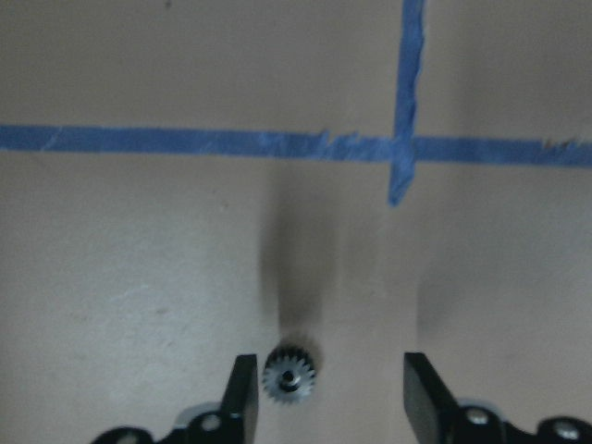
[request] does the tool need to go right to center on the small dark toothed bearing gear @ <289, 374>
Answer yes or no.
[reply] No.
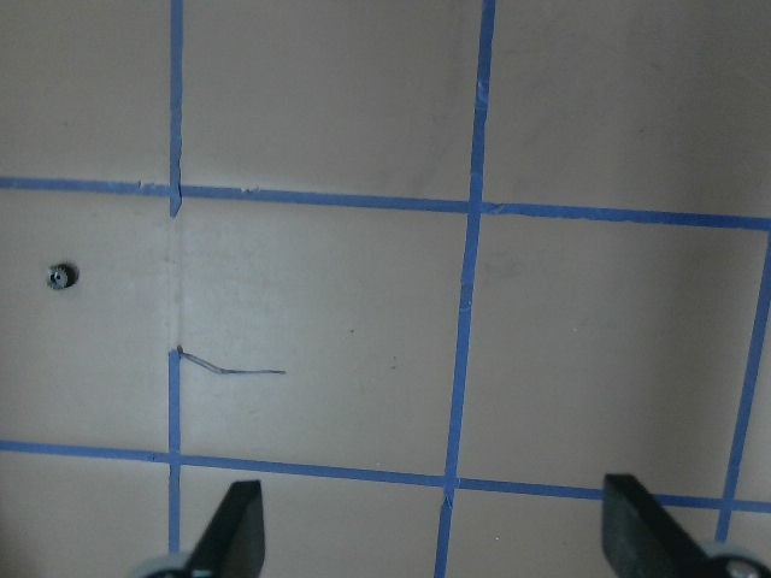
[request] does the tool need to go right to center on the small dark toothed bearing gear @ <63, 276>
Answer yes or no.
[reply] No.
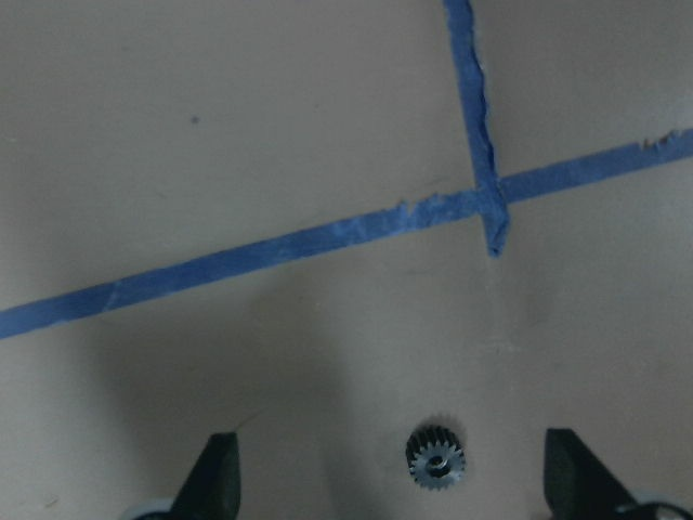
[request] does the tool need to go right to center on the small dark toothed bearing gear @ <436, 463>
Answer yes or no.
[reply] Yes.
